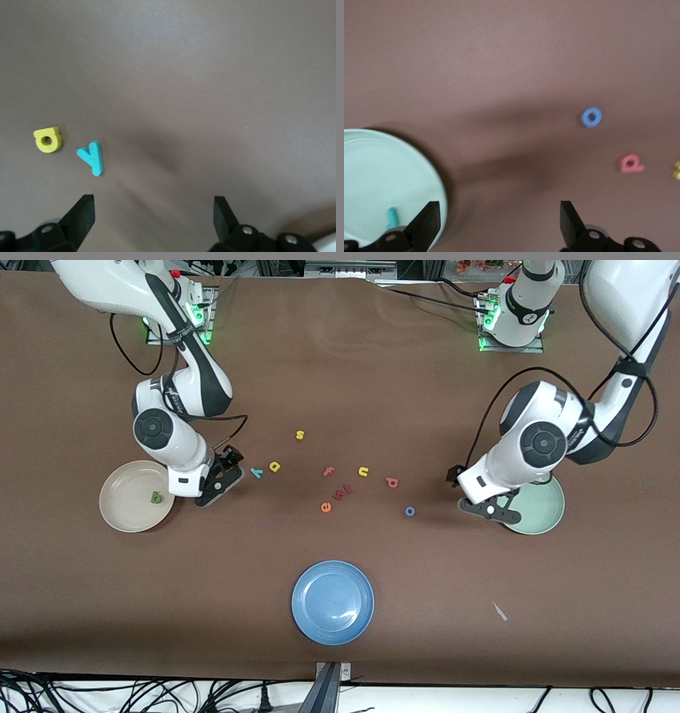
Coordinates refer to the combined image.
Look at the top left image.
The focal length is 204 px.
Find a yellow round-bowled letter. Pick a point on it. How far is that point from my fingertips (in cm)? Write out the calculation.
Where the fingertips would meet: pixel (155, 200), depth ≈ 16.4 cm
Yellow round-bowled letter: pixel (48, 139), depth ≈ 21.1 cm
Ahead = object depth - fingertip depth = 21.1 - 16.4 = 4.7 cm
Right of the fingertips ≈ -11.6 cm
Down from the fingertips ≈ -4.6 cm
Straight-line distance = √(ahead² + right² + down²) = √(4.7² + (-11.6)² + (-4.6)²) = 13.3 cm
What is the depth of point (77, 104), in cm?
20.5
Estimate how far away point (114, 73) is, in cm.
19.7
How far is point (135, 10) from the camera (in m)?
0.186
